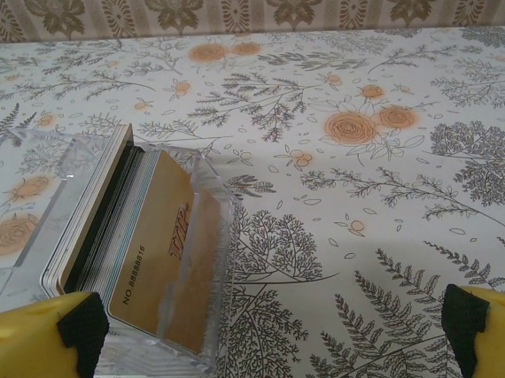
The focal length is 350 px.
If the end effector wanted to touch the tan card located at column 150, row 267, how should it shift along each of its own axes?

left: 0.052 m; down: 0.026 m; forward: 0.046 m

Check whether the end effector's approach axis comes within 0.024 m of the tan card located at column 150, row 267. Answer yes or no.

no

